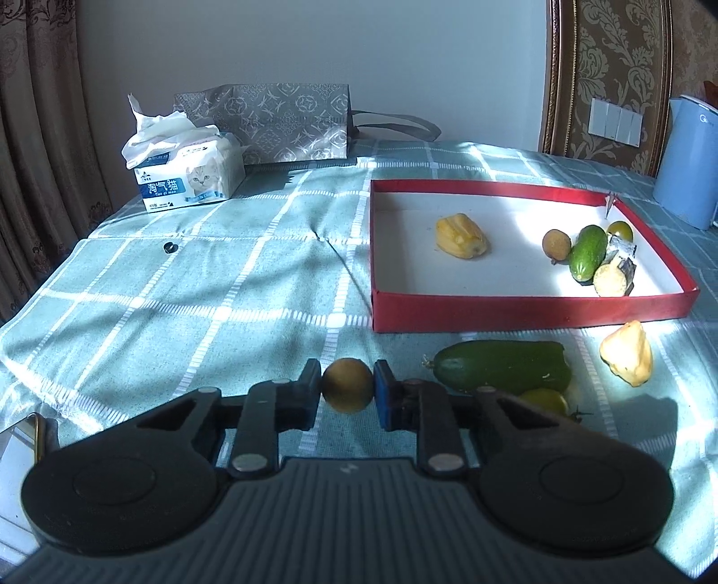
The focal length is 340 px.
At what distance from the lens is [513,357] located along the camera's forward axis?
0.159 metres

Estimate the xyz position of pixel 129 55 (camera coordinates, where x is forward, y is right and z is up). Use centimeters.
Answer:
(60.7, -60.4, 63.0)

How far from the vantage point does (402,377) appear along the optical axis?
0.185 metres

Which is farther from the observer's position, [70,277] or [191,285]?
[70,277]

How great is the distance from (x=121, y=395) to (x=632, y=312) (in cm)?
37.3

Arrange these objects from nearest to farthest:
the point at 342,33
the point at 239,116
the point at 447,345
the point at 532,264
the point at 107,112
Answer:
the point at 447,345 → the point at 532,264 → the point at 239,116 → the point at 342,33 → the point at 107,112

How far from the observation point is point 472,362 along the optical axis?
6.43 inches

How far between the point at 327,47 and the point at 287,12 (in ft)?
0.434

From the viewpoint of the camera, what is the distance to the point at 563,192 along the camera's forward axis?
0.325 meters

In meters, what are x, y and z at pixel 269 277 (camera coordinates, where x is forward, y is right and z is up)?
(0.269, -0.065, 0.006)

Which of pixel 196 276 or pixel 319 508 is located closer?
pixel 319 508

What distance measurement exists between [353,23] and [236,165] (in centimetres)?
46.5

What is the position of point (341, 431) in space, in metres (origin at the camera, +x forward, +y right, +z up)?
(0.162, -0.003, -0.076)

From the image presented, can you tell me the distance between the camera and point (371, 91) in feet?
2.185

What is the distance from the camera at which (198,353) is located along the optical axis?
207 mm

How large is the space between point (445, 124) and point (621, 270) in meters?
0.606

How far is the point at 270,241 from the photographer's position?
31.0 centimetres

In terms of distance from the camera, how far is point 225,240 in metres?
0.316

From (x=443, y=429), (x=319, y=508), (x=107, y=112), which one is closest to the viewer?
(x=319, y=508)

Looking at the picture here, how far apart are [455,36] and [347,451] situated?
78.2 cm

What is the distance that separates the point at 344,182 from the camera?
41.6cm

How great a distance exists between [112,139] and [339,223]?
0.918 meters
